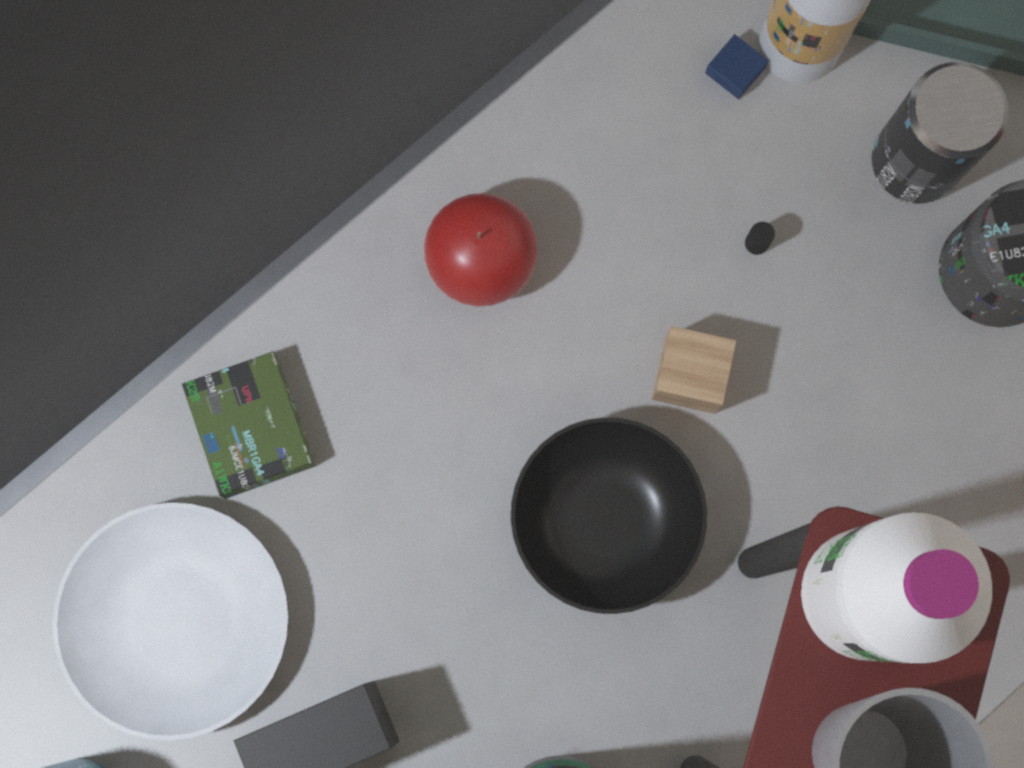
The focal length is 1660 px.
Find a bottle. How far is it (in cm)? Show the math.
Pixel: (898, 590)
Edges: (897, 515), (897, 661)
Apparent size = 661 − 515 = 146 px
Actual size ≈ 6.7 cm
Depth = focal length × actual size / apparent size = 1660 × 6.7 / 146 = 76.2 cm
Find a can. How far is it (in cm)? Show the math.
Pixel: (939, 132)
Edges: (904, 99), (973, 166)
Apparent size = √((973 − 904)² + (166 − 99)²) = 96 px
Actual size ≈ 6.4 cm
Depth = focal length × actual size / apparent size = 1660 × 6.4 / 96 = 110.7 cm
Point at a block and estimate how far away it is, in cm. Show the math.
Pixel: (736, 66)
Edges: (721, 85), (751, 47)
Apparent size = √((751 − 721)² + (85 − 47)²) = 48 px
Actual size ≈ 3.5 cm
Depth = focal length × actual size / apparent size = 1660 × 3.5 / 48 = 121.0 cm
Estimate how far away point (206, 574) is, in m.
1.16
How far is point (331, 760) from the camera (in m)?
1.06
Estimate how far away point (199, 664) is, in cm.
114.8
